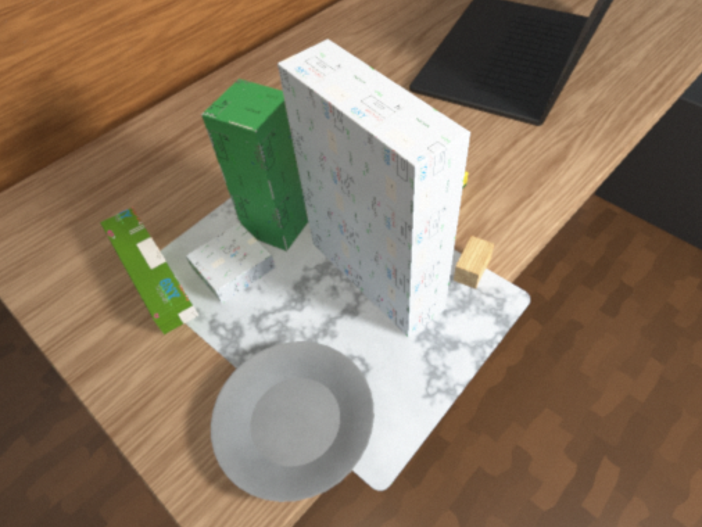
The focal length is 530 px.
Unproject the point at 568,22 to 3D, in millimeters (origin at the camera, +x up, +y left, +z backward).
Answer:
(456, -412, -983)

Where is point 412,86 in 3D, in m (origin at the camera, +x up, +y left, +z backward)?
(0.301, -0.105, -0.896)

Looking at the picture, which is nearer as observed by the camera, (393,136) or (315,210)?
(393,136)

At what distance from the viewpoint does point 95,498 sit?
1.293m

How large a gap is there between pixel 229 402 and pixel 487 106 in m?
0.604

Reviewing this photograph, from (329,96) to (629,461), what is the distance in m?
1.210

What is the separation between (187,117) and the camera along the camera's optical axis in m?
0.902

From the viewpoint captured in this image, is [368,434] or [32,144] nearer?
[368,434]

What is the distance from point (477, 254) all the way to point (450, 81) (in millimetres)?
391

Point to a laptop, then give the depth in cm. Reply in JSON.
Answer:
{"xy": [515, 53], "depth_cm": 93.4}

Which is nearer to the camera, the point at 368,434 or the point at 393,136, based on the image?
the point at 393,136

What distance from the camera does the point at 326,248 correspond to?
2.245ft

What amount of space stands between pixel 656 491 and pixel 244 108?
1245 mm

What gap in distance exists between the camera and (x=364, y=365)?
60.9 centimetres

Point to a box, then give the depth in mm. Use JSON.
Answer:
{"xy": [376, 180], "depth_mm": 470}

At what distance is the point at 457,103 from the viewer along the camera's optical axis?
0.874m

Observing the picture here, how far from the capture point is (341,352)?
59.7 centimetres

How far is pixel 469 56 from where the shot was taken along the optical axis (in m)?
0.939

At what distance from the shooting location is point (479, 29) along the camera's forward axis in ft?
3.242
